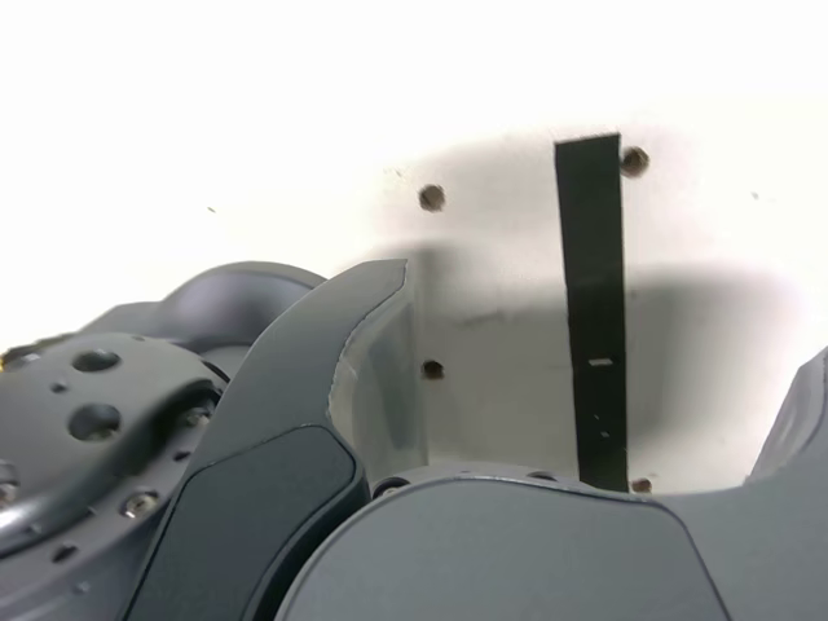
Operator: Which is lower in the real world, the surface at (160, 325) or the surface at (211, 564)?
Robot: surface at (160, 325)
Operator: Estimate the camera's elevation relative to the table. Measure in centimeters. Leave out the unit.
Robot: 16.8
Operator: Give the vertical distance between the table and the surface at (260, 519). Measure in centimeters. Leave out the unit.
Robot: 12.3
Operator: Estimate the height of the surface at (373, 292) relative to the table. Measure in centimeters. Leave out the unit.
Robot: 7.3
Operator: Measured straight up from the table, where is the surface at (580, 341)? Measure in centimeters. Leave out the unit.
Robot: 0.0
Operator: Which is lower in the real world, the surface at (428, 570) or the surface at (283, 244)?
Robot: surface at (283, 244)
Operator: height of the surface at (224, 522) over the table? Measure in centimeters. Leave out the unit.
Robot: 12.4
